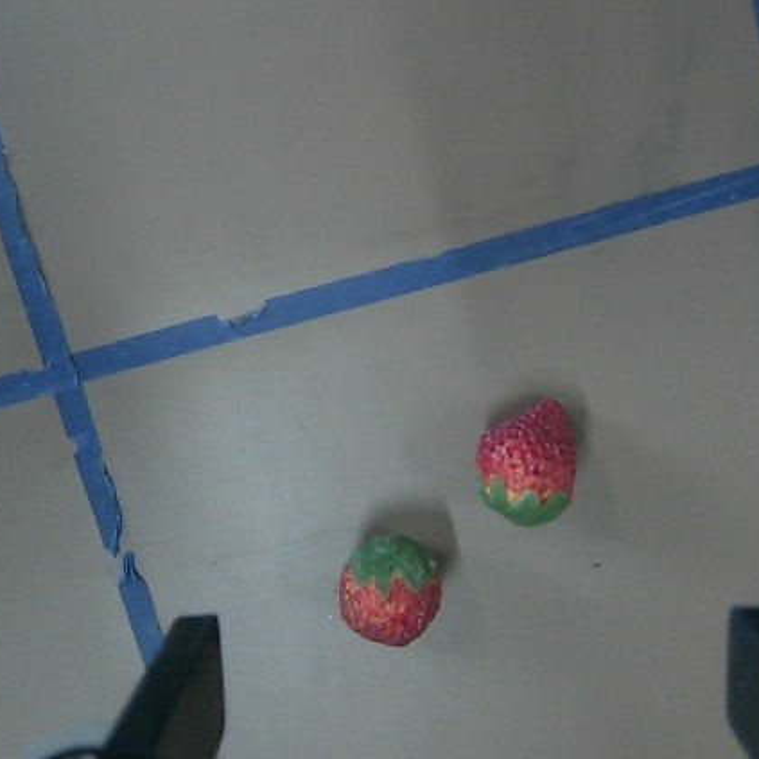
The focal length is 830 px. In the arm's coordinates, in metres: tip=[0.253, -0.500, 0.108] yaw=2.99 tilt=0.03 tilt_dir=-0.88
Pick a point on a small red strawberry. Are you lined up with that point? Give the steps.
Small red strawberry: at (524, 458)
Spot straight below the gripper: (455, 479)
Offset right in the image ≈ 0.019 m
Offset up in the image ≈ 0.014 m
Image right, in the arm's axes = (cos(yaw), sin(yaw)) = (cos(2.99), sin(2.99)) = (-0.989, 0.151)
Image up, in the arm's axes = (-sin(yaw), cos(yaw)) = (-0.151, -0.989)
Move = offset right × image right + offset up × image up = 0.019 × (-0.989, 0.151) + 0.014 × (-0.151, -0.989) = (-0.021, -0.011) m
New position = tip + move = (0.253, -0.500) + (-0.021, -0.011) = (0.232, -0.511) m
Distance to move = √((-0.021)² + (-0.011)²) = 0.024 m
Lined up (within 0.02 m)? 0.024 ≥ 0.02, so no
